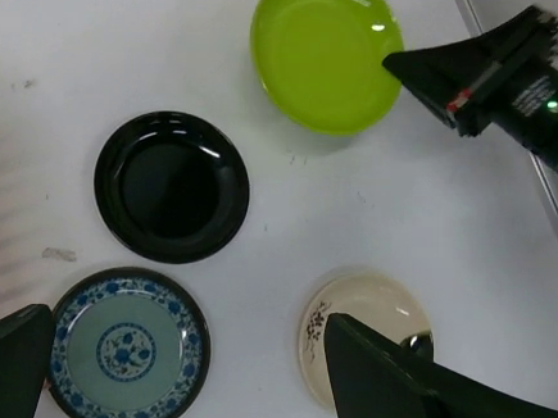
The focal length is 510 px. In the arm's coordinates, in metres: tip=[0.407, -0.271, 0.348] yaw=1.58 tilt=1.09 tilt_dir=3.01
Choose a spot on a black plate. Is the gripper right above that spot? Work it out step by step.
Black plate: at (171, 175)
Going straight down, the gripper lands at: (110, 345)
Offset right in the picture ≈ 0.051 m
Offset up in the picture ≈ 0.166 m
Picture right, in the arm's axes = (cos(yaw), sin(yaw)) = (cos(1.58), sin(1.58)) = (-0.009, 1.000)
Picture up, in the arm's axes = (-sin(yaw), cos(yaw)) = (-1.000, -0.009)
Move = offset right × picture right + offset up × picture up = 0.051 × (-0.009, 1.000) + 0.166 × (-1.000, -0.009) = (-0.166, 0.050) m
Goal = tip + move = (0.407, -0.271) + (-0.166, 0.050) = (0.241, -0.221) m
Distance to move = √((-0.166)² + 0.050²) = 0.173 m
Lined up (within 0.02 m)? 0.173 ≥ 0.02, so no
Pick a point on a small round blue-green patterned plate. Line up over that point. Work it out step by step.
Small round blue-green patterned plate: at (131, 346)
Going straight down, the gripper lands at: (110, 345)
Offset right in the picture ≈ 0.019 m
Offset up in the picture ≈ 0.000 m
Picture right, in the arm's axes = (cos(yaw), sin(yaw)) = (cos(1.58), sin(1.58)) = (-0.009, 1.000)
Picture up, in the arm's axes = (-sin(yaw), cos(yaw)) = (-1.000, -0.009)
Move = offset right × picture right + offset up × picture up = 0.019 × (-0.009, 1.000) + 0.000 × (-1.000, -0.009) = (0.000, 0.019) m
Goal = tip + move = (0.407, -0.271) + (0.000, 0.019) = (0.407, -0.252) m
Distance to move = √(0.000² + 0.019²) = 0.019 m
Already lined up (within 0.02 m)? 0.019 < 0.02, so yes
